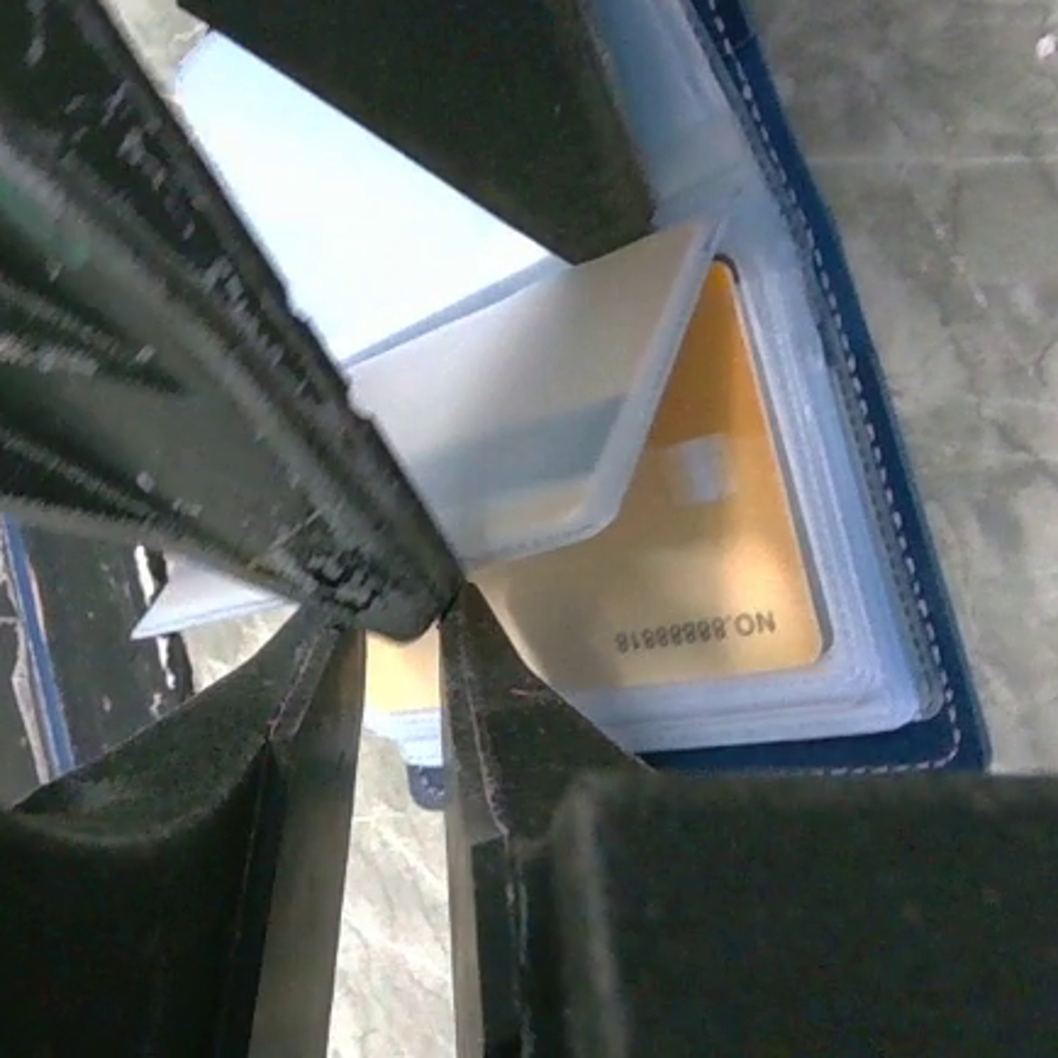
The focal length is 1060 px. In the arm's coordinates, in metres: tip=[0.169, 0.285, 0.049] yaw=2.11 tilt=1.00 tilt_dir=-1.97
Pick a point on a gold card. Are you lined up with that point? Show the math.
Gold card: at (674, 600)
Spot straight below the gripper: (561, 559)
Offset right in the picture ≈ 0.031 m
Offset up in the picture ≈ 0.000 m
Picture right, in the arm's axes = (cos(yaw), sin(yaw)) = (cos(2.11), sin(2.11)) = (-0.513, 0.858)
Picture up, in the arm's axes = (-sin(yaw), cos(yaw)) = (-0.858, -0.513)
Move = offset right × picture right + offset up × picture up = 0.031 × (-0.513, 0.858) + 0.000 × (-0.858, -0.513) = (-0.016, 0.027) m
Goal = tip + move = (0.169, 0.285) + (-0.016, 0.027) = (0.153, 0.312) m
Length of the move = √((-0.016)² + 0.027²) = 0.031 m
Lined up (within 0.02 m)? 0.031 ≥ 0.02, so no
